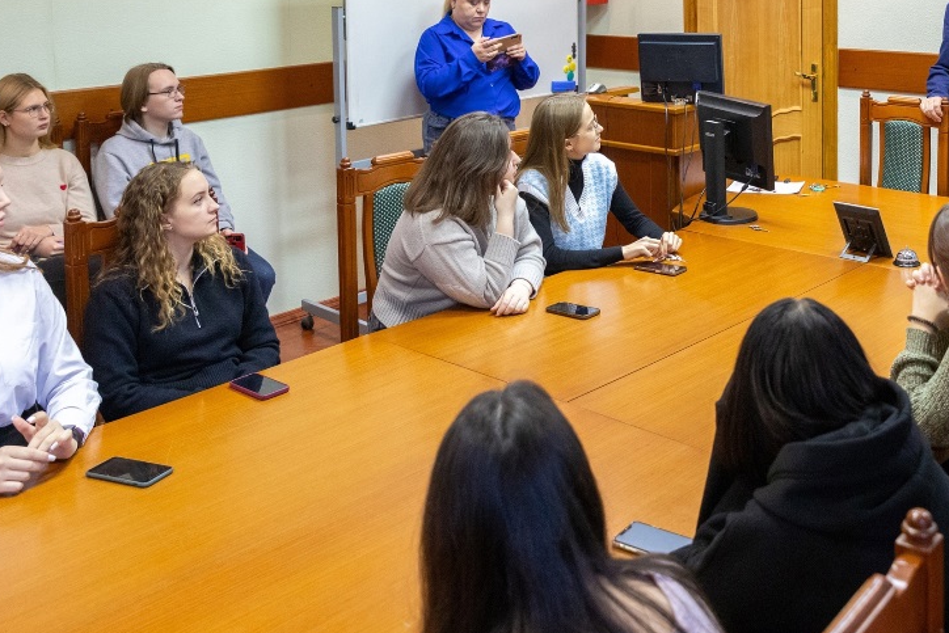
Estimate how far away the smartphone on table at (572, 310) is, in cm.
309.2
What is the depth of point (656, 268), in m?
3.516
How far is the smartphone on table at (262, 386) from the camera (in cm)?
254.5
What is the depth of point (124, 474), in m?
2.135
